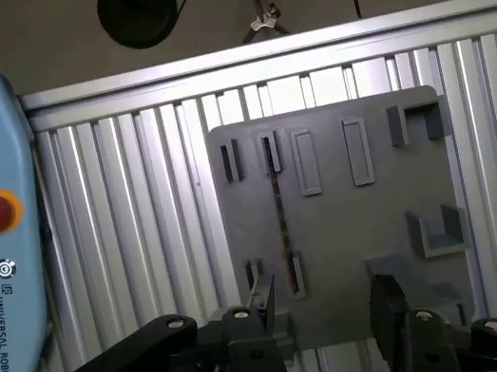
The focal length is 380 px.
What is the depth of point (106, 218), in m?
0.347
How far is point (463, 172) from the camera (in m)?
0.340
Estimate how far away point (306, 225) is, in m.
0.337
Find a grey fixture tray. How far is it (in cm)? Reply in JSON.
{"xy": [360, 166], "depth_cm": 32.7}
